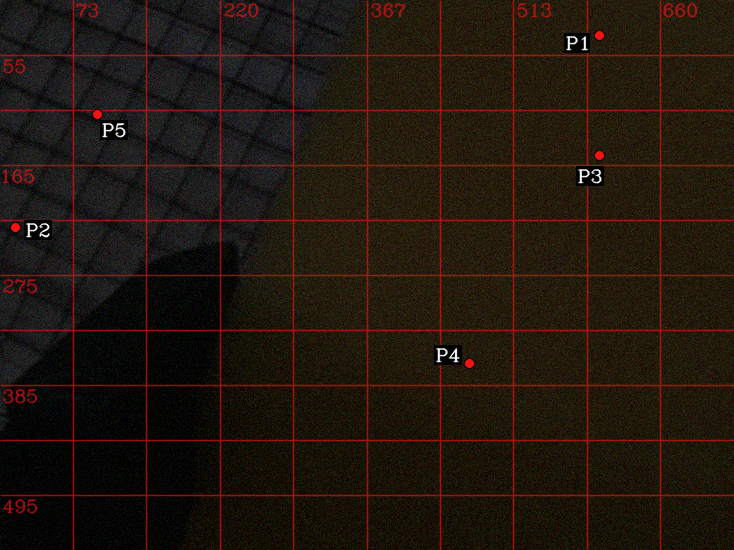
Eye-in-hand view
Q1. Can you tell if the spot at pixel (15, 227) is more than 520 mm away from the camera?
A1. No

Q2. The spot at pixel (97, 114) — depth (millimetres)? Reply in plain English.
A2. The spot at pixel (97, 114) sits about 233 mm away.

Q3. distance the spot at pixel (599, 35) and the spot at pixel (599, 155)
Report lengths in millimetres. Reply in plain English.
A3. About 13 mm, straight-line.

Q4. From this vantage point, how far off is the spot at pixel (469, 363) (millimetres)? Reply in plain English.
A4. 72 mm, roughly.

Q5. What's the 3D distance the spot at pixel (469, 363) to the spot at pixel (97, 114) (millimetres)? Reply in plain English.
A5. Looks like 194 mm.

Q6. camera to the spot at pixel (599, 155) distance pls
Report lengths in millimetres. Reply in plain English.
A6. 71 mm.

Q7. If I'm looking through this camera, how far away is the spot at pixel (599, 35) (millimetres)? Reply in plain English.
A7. 72 mm.

